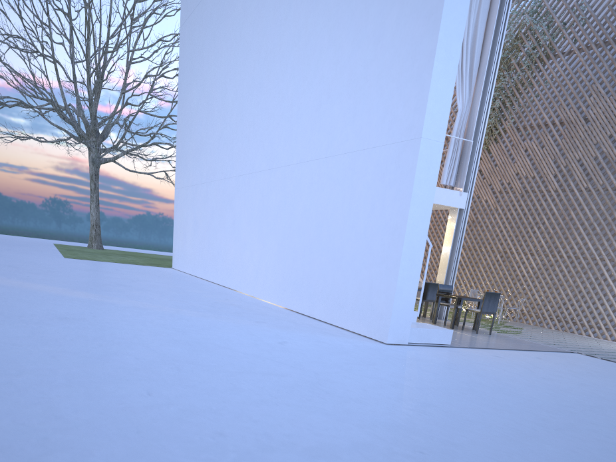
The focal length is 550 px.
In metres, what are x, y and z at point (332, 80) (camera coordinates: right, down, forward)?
(0.21, -1.19, 5.55)

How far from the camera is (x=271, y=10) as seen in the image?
7105mm

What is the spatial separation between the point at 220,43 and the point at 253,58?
1.49m

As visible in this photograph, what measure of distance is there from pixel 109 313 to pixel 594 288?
5.80m

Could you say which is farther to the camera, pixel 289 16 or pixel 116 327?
pixel 289 16

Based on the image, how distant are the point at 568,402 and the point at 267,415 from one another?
5.81ft

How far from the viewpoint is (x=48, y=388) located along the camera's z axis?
198 centimetres

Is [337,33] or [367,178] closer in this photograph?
[367,178]

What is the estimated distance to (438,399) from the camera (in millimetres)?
2544

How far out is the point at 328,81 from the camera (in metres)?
5.63

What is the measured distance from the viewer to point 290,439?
171cm

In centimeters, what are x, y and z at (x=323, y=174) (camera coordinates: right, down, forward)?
(14, -47, 550)

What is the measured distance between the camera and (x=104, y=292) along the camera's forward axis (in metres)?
5.46

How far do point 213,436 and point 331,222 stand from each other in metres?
3.68

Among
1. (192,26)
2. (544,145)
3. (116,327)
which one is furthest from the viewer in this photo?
(192,26)

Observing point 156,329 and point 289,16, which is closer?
point 156,329

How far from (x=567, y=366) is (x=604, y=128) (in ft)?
13.7

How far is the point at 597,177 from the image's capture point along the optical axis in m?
7.35

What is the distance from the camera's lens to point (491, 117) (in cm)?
878

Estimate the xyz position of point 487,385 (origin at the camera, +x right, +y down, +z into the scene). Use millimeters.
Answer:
(1018, 816, 3034)

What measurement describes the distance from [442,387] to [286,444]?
1426 millimetres

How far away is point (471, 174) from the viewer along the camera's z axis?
6.78 meters

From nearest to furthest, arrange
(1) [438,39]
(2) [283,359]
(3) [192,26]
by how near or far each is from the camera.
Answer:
(2) [283,359] < (1) [438,39] < (3) [192,26]
